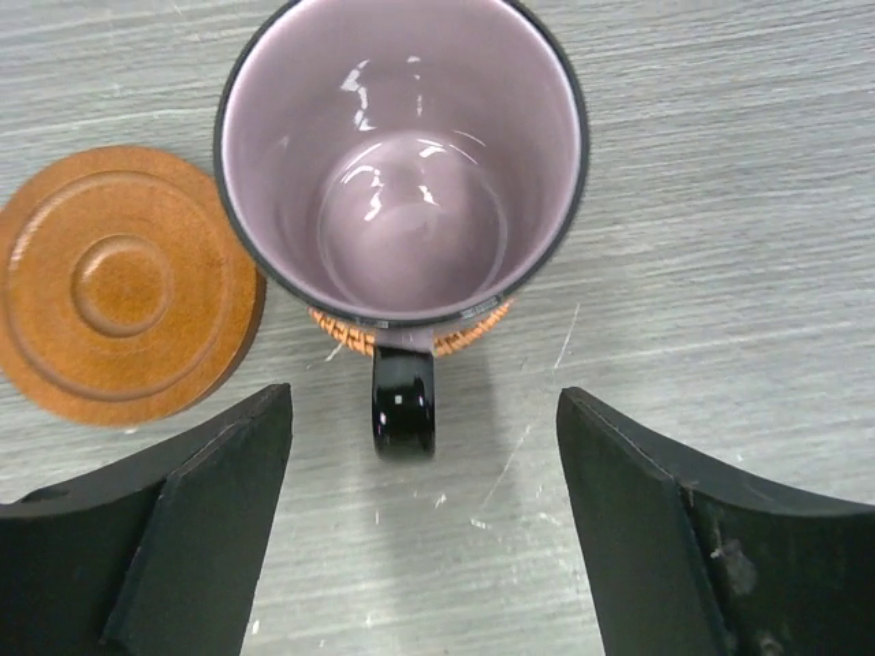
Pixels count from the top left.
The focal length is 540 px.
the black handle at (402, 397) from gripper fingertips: 0.8in
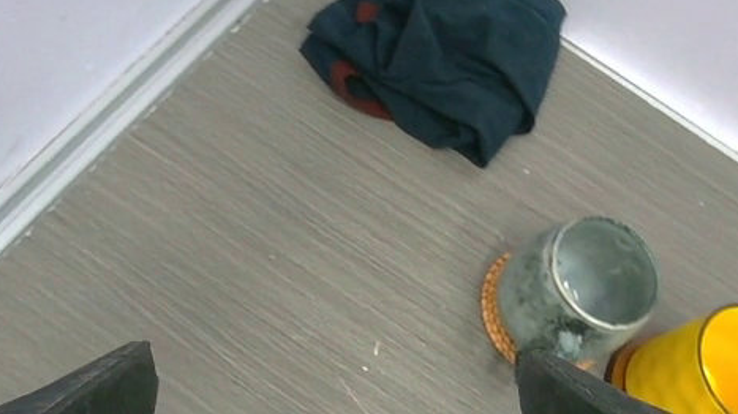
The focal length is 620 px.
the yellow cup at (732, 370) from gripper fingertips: 15.7in
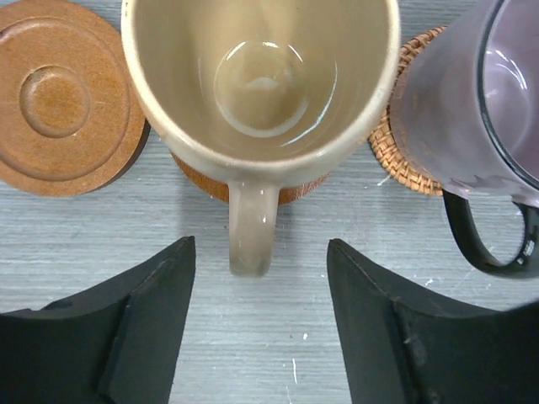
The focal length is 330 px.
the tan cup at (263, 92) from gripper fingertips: 3.3in
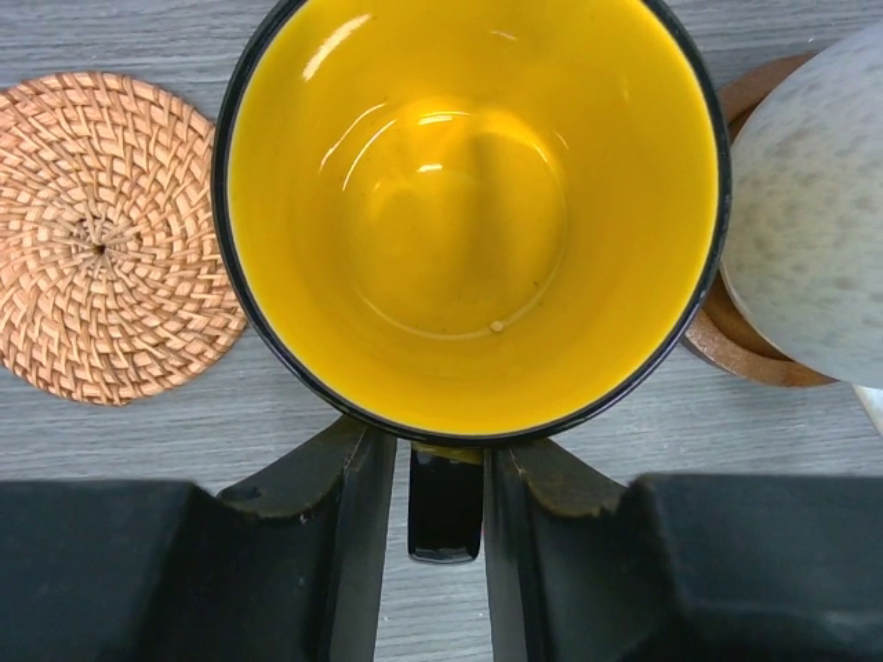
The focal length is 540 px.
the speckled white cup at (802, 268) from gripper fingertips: 3.7in
